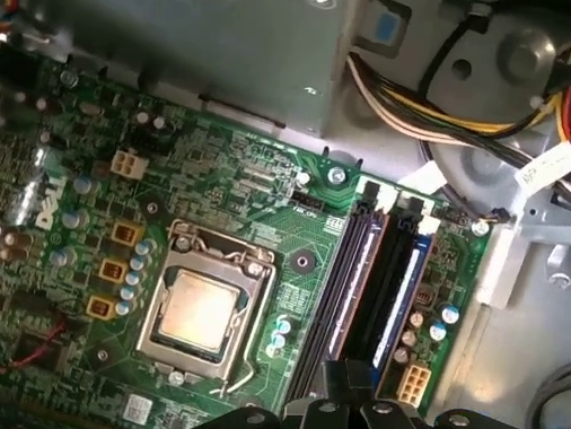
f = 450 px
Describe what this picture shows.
It shows the inside of an open computer case, with a green circuit board holding a processor and memory sticks, some colored wires, and a black gripper at the bottom edge.

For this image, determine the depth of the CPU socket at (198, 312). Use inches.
8.2

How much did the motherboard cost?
I can't tell its price from the photo.

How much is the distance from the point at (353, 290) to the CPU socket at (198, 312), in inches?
2.9

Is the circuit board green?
Yes, the circuit board is green.

